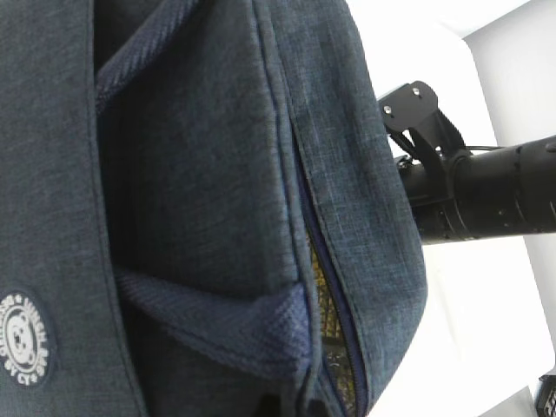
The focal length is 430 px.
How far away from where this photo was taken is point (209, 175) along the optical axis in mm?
132

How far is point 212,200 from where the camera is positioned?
0.13m

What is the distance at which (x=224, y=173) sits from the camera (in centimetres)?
12.8

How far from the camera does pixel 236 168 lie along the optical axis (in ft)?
0.41

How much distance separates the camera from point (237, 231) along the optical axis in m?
0.12

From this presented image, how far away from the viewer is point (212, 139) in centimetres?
13.1

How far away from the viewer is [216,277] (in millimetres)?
131
